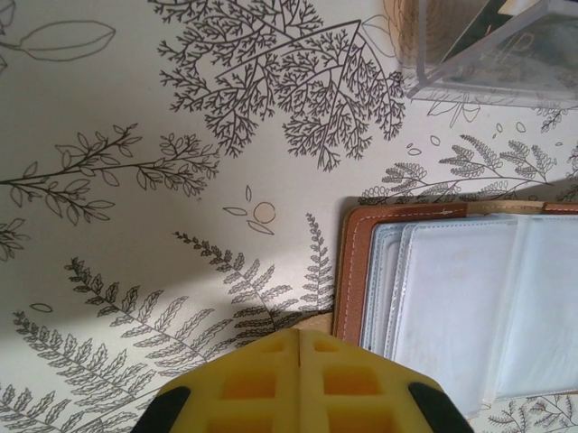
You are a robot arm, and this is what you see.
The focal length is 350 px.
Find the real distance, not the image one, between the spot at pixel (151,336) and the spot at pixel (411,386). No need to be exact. 0.08 m.
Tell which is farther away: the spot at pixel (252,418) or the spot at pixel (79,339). The spot at pixel (79,339).
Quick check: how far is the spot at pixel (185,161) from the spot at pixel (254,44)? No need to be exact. 0.04 m.
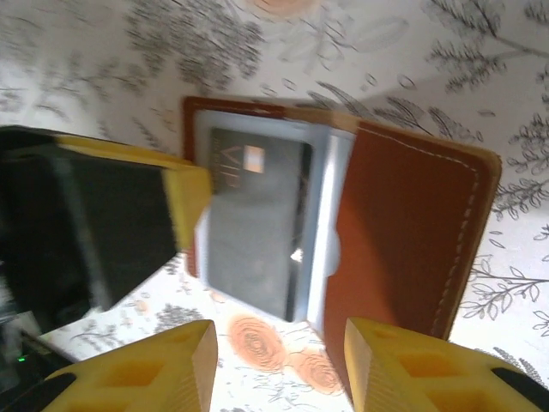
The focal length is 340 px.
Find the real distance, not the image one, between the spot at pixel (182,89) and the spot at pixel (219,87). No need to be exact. 0.02 m.
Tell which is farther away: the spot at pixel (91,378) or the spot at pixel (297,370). The spot at pixel (297,370).
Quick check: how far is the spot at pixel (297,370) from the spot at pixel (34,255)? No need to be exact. 0.15 m.
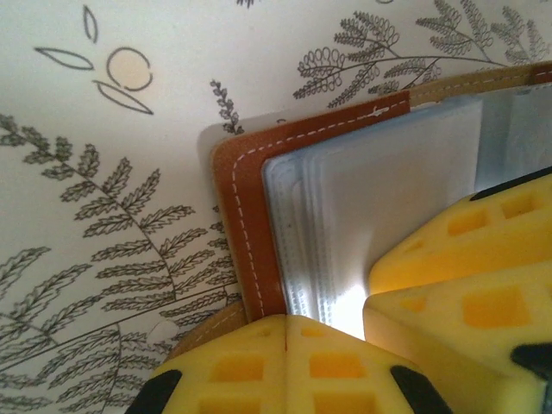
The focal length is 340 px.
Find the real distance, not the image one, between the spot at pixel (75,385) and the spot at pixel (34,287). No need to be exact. 0.03 m.
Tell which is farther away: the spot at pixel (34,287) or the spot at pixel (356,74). The spot at pixel (356,74).
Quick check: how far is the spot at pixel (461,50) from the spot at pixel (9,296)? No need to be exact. 0.13 m.
